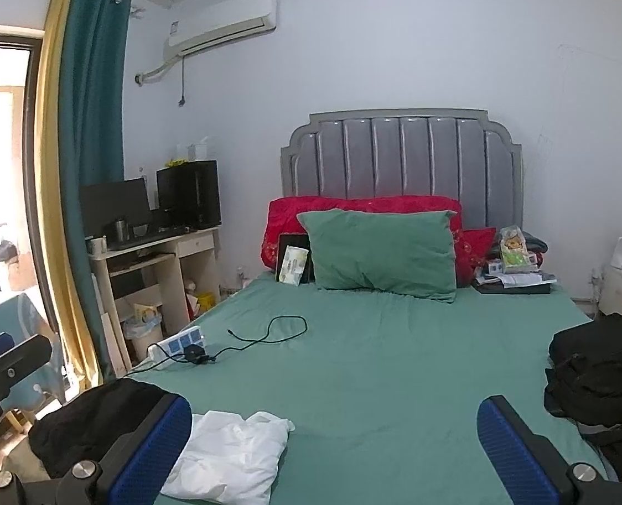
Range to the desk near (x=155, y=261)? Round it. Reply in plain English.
The z-distance from the camera to the desk near (x=155, y=261) is 184 cm.

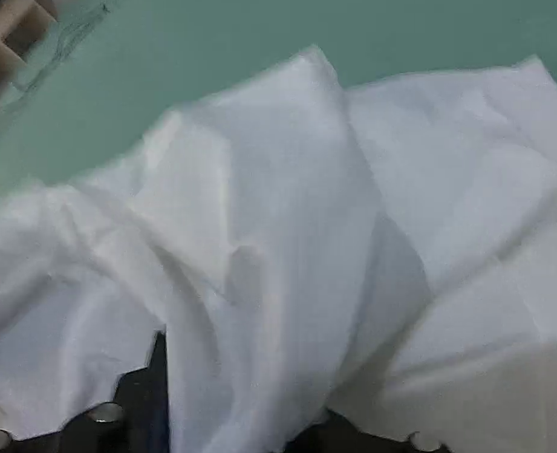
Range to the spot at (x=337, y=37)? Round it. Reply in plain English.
The z-distance from the camera to the spot at (x=337, y=37) is 19 cm.

